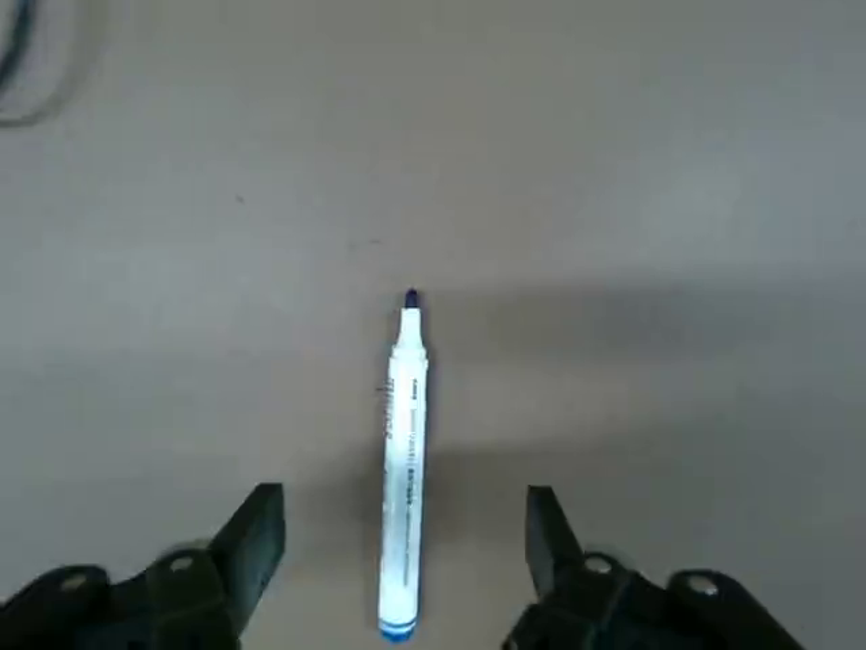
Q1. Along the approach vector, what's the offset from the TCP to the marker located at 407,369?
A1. Approximately 0.046m.

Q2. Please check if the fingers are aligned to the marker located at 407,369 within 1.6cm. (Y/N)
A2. N

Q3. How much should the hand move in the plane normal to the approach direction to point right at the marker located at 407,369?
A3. 0.003m to the left and 0.031m up.

